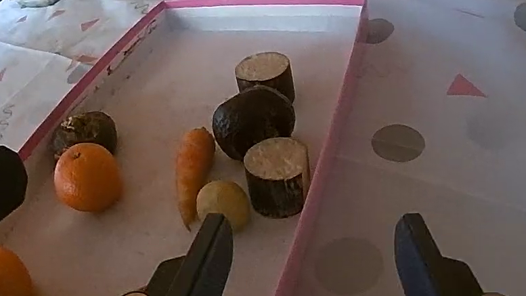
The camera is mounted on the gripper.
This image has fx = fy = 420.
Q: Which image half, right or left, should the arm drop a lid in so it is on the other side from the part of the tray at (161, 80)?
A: Right.
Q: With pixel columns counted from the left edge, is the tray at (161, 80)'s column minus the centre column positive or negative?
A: Negative.
